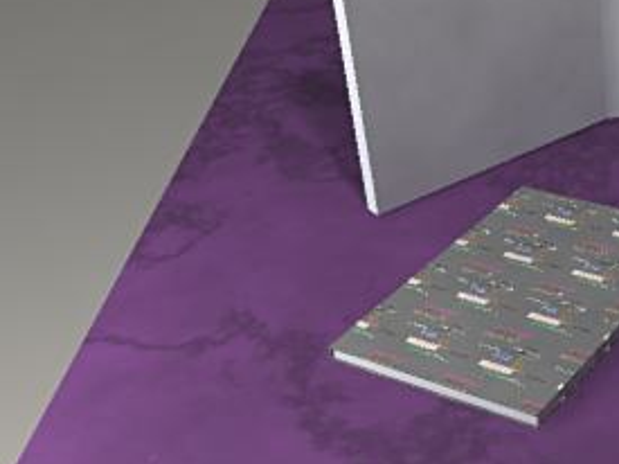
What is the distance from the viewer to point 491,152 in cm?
103.0

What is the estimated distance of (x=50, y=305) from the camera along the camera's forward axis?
222.5 centimetres

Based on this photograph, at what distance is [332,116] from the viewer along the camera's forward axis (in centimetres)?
118.2

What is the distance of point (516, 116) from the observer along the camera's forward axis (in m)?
1.028

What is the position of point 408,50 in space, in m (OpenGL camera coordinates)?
(0.074, 0.138, -0.953)

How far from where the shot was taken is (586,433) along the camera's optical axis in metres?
0.731

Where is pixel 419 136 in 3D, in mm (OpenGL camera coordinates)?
(86, 75, -988)

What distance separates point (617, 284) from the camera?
84.0 centimetres

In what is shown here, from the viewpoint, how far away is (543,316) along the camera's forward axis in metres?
0.824

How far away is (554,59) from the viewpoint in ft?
3.366

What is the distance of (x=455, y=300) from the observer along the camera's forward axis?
2.820 ft
